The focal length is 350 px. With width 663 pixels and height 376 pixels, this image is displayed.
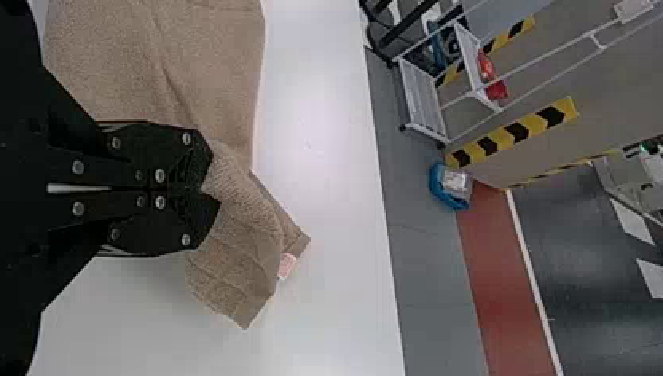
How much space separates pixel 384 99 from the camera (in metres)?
2.170

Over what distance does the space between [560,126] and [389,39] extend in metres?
1.193

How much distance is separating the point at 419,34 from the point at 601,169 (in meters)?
4.736

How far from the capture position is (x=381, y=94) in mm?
2163

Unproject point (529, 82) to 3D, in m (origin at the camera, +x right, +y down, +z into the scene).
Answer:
(1.168, -0.625, 2.003)

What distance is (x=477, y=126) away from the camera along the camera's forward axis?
220.0 centimetres

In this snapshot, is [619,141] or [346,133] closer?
[346,133]

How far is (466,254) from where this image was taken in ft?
6.980

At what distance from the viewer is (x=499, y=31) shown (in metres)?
2.249

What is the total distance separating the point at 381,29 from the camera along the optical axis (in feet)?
8.101

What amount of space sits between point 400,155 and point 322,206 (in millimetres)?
1692

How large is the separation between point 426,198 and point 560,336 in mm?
1645

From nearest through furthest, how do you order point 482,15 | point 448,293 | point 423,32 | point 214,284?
point 214,284, point 448,293, point 482,15, point 423,32

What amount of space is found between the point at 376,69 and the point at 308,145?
1941 mm

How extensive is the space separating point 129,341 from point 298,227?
0.195 m

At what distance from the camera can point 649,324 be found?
4259 millimetres

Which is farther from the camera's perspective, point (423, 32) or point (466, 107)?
point (423, 32)

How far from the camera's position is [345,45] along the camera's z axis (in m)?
0.604

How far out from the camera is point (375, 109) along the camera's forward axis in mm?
2062

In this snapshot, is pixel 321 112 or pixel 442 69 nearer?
pixel 321 112

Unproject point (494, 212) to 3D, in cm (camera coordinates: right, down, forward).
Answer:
(123.8, 18.7, 259.8)

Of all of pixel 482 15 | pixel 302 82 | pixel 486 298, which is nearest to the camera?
pixel 302 82

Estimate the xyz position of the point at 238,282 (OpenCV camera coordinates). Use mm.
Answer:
(-80, 81, 298)
